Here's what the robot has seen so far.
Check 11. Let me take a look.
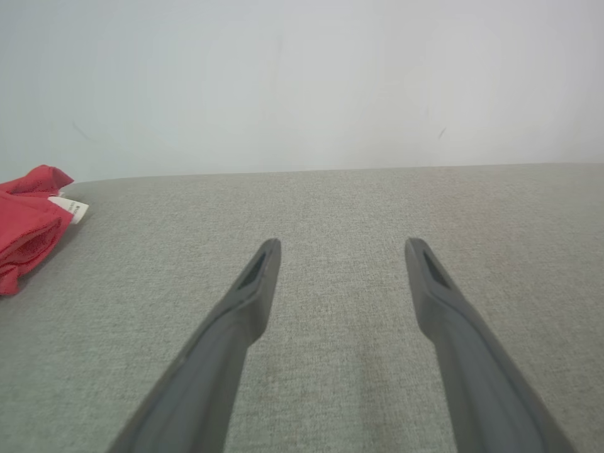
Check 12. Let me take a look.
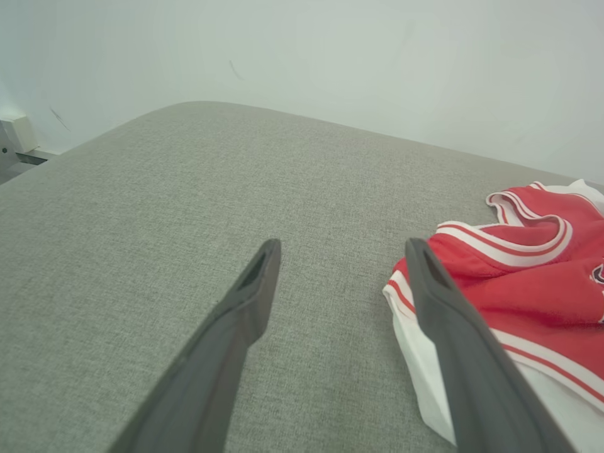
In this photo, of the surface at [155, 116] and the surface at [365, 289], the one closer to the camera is the surface at [365, 289].
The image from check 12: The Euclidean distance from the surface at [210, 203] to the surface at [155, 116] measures 10 in.
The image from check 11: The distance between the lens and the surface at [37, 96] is 19 in.
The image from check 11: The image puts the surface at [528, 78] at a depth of 18 in.
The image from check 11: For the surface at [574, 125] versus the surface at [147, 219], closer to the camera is the surface at [147, 219].
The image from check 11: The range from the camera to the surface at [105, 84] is 19 in.
